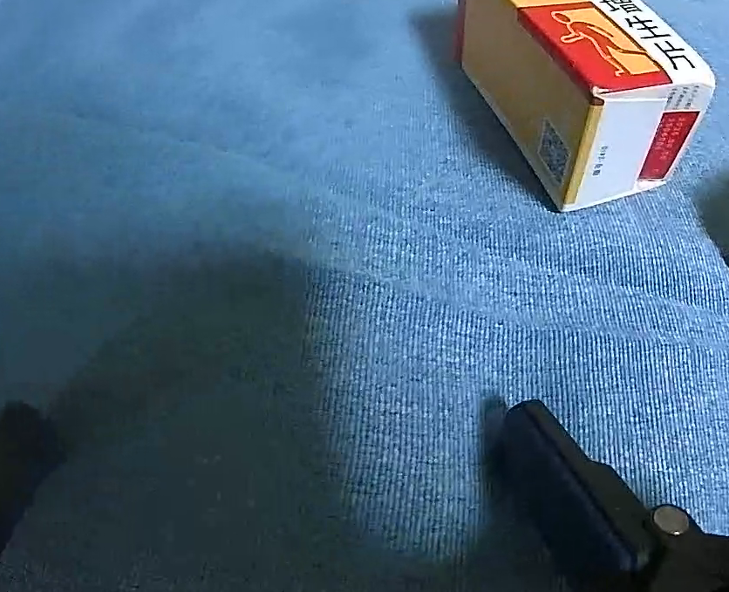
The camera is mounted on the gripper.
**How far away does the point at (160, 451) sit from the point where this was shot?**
About 104 mm

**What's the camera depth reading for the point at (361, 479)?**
About 104 mm

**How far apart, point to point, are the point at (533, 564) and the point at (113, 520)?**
About 86 mm

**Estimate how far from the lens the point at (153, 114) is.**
About 163 mm

